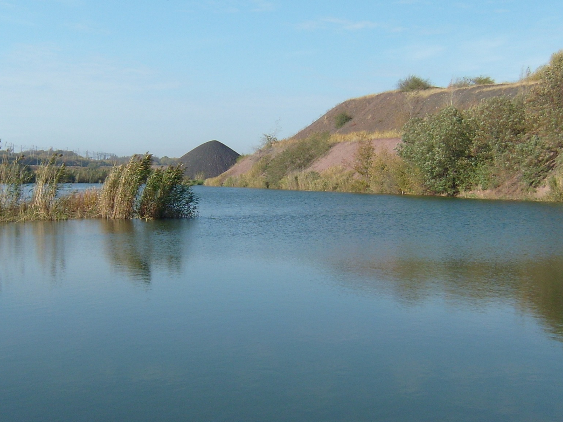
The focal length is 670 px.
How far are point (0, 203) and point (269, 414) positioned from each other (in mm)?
15894

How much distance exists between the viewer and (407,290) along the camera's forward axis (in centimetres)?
809

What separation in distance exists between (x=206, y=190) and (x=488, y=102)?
2091 cm

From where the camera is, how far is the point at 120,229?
16901mm

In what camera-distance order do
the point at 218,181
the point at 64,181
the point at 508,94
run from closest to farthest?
the point at 64,181, the point at 508,94, the point at 218,181

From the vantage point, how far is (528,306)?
7.10 meters

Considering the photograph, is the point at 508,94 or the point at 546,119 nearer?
the point at 546,119

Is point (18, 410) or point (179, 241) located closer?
point (18, 410)

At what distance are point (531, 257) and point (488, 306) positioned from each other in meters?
4.27

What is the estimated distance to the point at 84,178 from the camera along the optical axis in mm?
44895

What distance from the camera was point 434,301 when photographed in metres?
7.42

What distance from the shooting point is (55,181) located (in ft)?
62.8

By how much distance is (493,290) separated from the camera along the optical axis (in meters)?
8.00

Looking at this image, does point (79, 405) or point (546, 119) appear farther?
point (546, 119)

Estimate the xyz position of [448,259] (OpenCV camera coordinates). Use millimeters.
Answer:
(2704, 796, 10680)

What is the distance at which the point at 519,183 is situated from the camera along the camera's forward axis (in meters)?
29.5

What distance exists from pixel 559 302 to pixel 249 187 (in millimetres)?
44055

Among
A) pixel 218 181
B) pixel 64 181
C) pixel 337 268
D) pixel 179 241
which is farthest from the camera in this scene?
pixel 218 181

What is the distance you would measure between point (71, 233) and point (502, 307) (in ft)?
36.0

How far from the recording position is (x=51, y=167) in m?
19.1

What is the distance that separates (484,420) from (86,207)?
17568mm

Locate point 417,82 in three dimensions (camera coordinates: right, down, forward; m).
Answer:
(12.60, -11.84, 61.29)

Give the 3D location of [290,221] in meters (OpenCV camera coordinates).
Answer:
(0.27, 0.31, 19.28)
